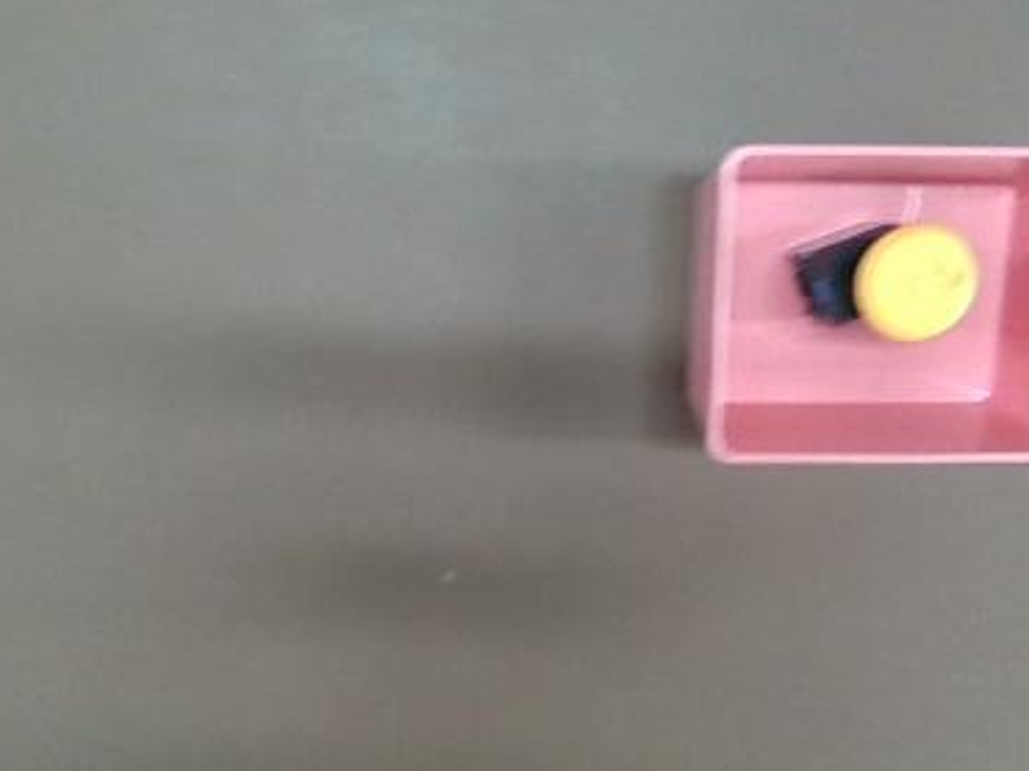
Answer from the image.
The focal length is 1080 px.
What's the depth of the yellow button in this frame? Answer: 357 millimeters
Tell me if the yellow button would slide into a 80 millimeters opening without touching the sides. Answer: Yes
